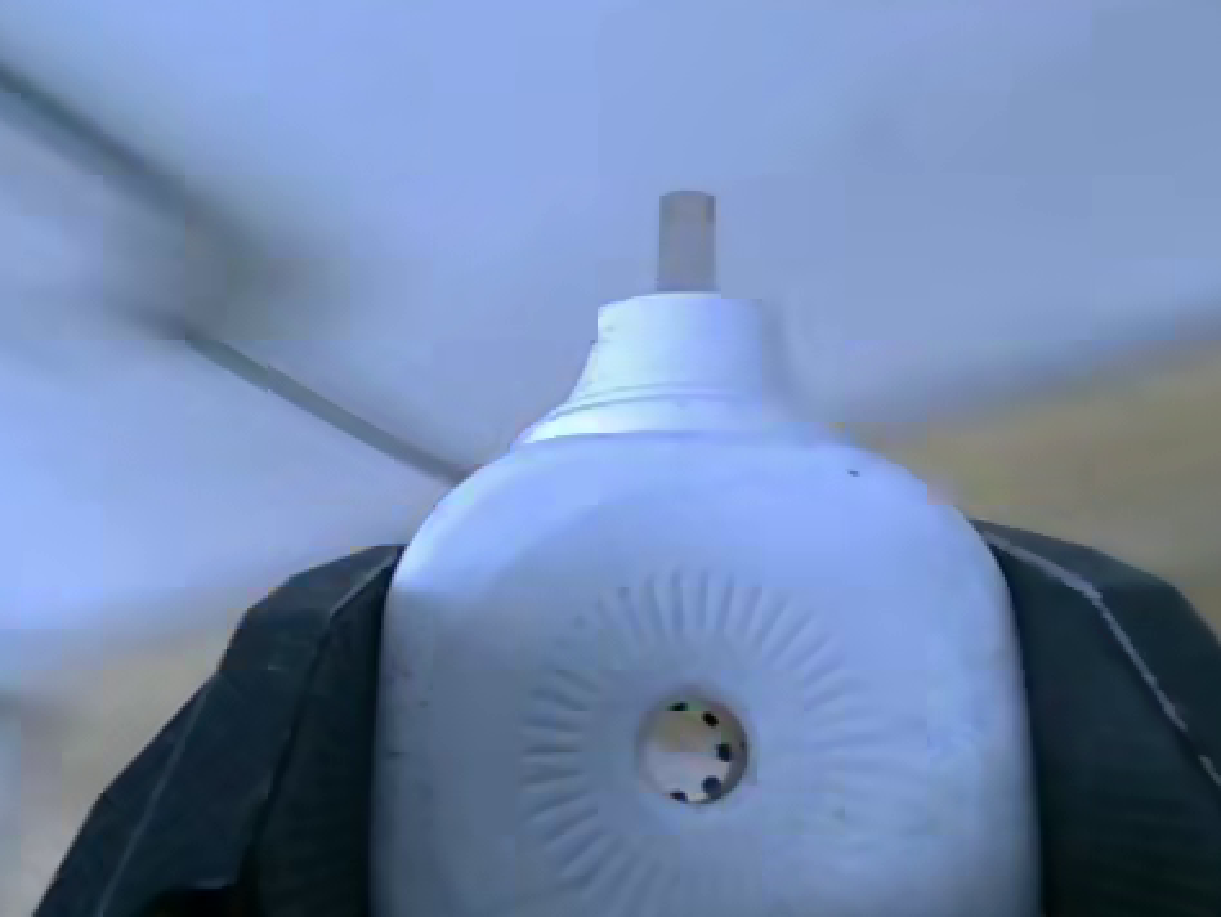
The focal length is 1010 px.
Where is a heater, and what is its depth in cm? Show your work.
Location: (701, 748)
Opposite edges: (385, 637), (1016, 637)
Apparent size = 1016 - 385 = 631 px
True size ~ 5.2 cm
Distance from the camera = focal length * true size / apparent size = 1010 * 5.2 / 631 = 8.3 cm
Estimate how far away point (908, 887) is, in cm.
7.4
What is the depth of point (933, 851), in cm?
7.4
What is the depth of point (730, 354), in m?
0.095
